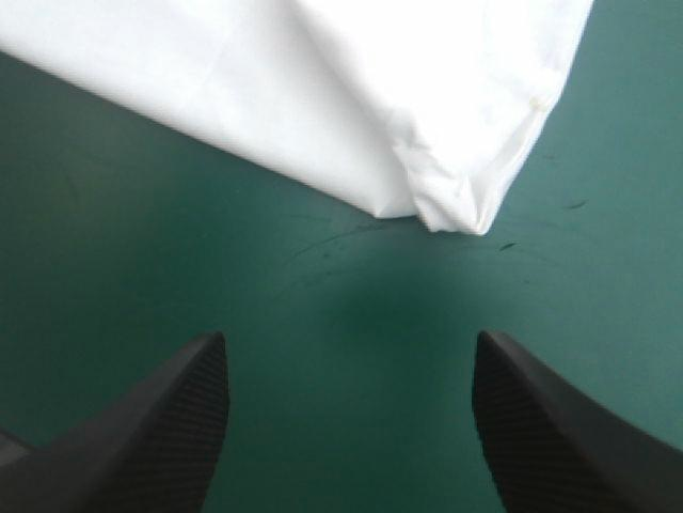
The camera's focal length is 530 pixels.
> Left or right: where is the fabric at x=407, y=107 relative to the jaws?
right
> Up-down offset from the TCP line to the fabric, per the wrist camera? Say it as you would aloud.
up by four centimetres
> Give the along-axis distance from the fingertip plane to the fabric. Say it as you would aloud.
thirteen centimetres
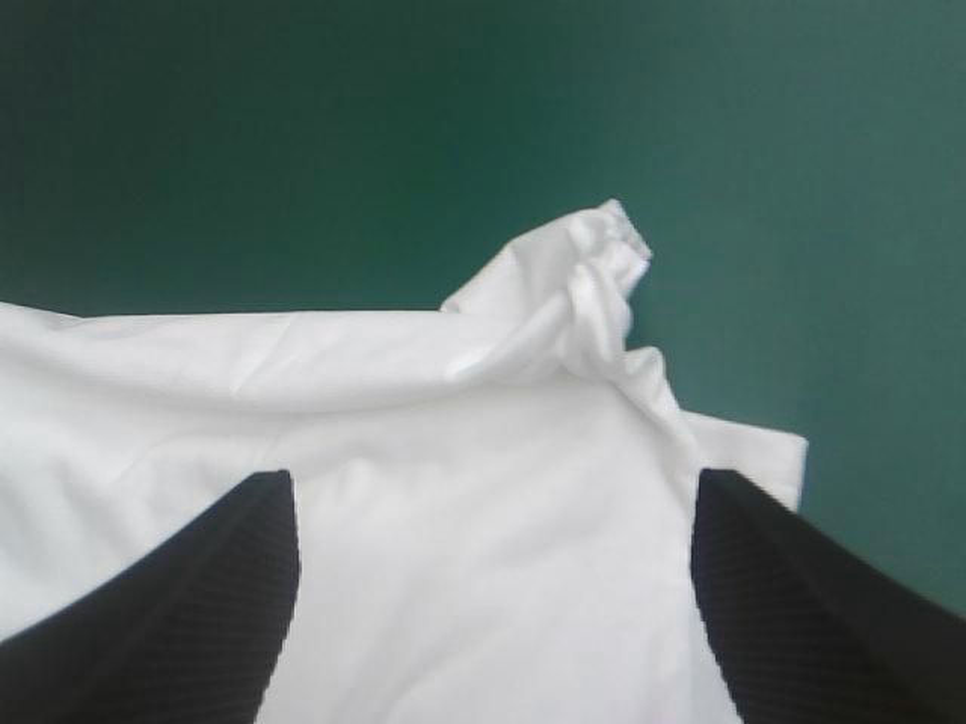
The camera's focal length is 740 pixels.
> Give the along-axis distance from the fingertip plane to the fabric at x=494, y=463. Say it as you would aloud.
eleven centimetres
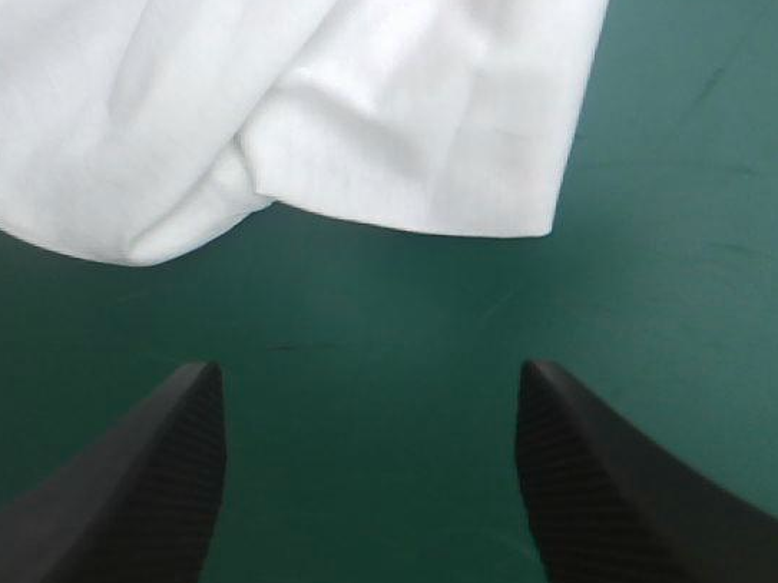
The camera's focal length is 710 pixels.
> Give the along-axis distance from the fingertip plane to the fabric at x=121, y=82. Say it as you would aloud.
eleven centimetres
